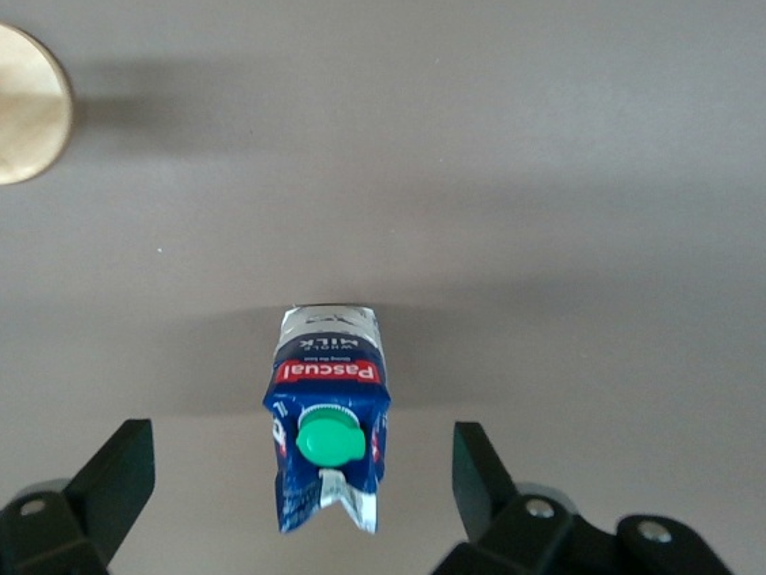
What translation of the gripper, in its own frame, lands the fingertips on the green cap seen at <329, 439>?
0.7 centimetres right, 4.0 centimetres down, 9.8 centimetres forward

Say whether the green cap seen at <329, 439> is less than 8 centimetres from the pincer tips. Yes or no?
No

